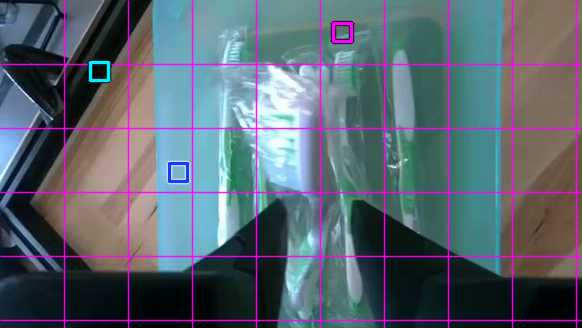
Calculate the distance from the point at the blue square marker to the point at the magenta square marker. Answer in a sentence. I get 15.5 cm.
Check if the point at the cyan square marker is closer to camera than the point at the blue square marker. no
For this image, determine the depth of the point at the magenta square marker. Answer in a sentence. The point at the magenta square marker sits about 21.6 cm away.
